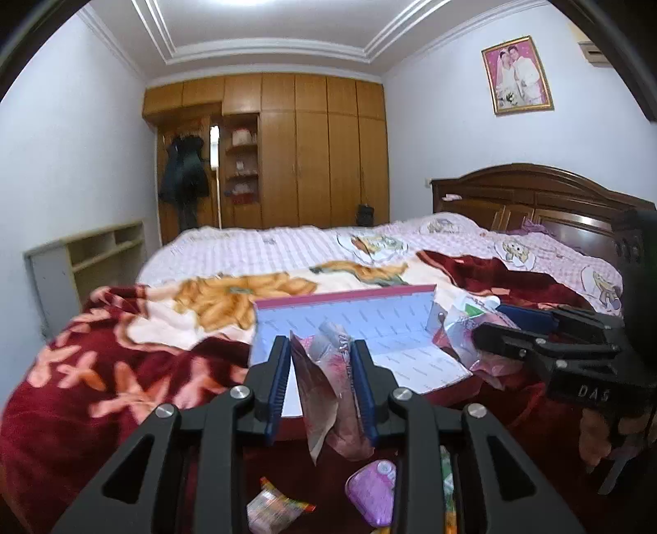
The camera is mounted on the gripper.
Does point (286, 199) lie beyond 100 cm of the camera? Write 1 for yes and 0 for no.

1

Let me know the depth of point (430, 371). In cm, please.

About 30.6 cm

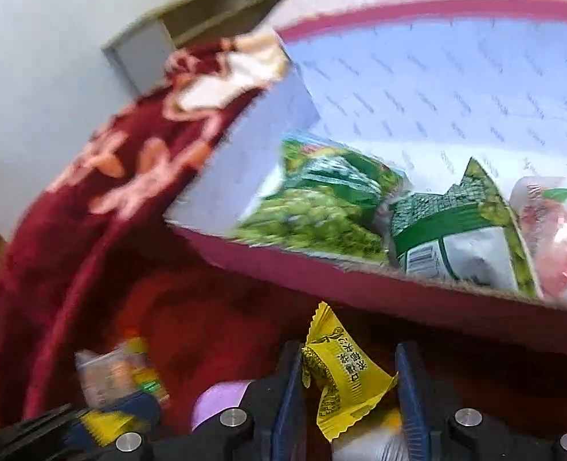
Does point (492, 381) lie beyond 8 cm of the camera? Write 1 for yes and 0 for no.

1

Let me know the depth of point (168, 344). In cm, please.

About 18.6 cm

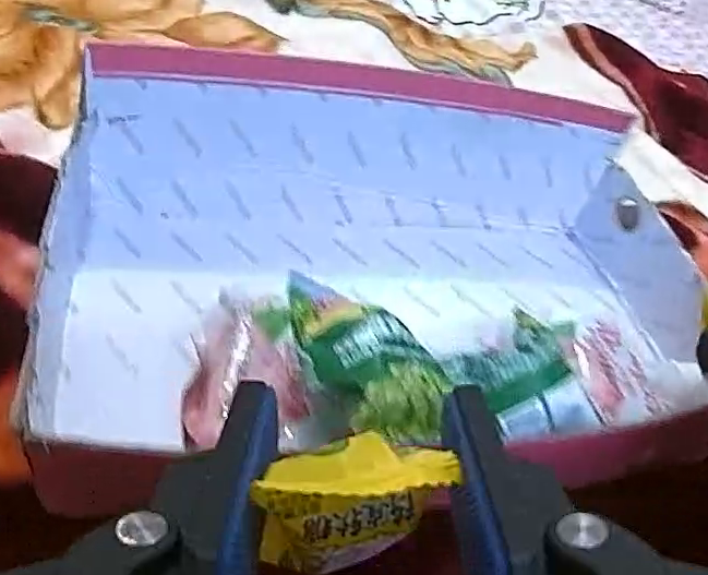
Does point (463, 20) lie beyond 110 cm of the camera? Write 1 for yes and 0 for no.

0

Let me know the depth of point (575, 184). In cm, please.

About 35.6 cm

